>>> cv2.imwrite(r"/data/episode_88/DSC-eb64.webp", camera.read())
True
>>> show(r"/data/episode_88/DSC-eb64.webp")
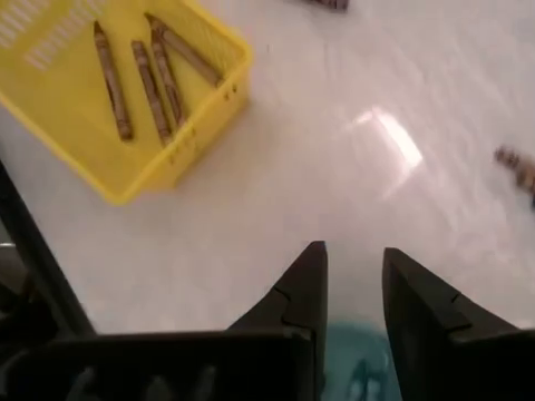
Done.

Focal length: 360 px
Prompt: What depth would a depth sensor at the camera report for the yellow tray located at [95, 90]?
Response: 10.2 inches.

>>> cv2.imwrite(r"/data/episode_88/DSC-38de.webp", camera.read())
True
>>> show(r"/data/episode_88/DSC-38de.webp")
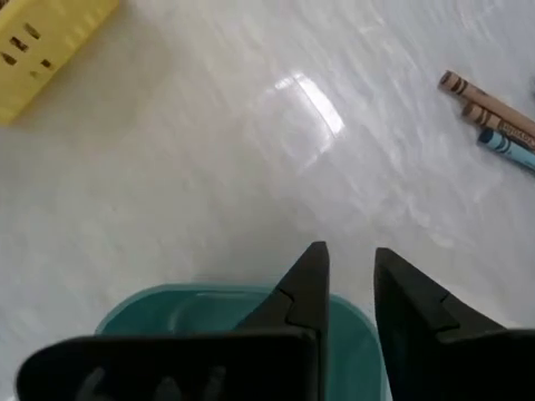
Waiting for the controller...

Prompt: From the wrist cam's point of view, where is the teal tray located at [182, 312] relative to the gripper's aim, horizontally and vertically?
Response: 3.1 inches left; 2.2 inches down.

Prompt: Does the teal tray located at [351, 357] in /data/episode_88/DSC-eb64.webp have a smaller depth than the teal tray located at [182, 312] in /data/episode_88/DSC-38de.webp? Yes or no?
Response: No.

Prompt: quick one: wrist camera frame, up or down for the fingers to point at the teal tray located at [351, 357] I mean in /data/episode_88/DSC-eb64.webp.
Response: Down.

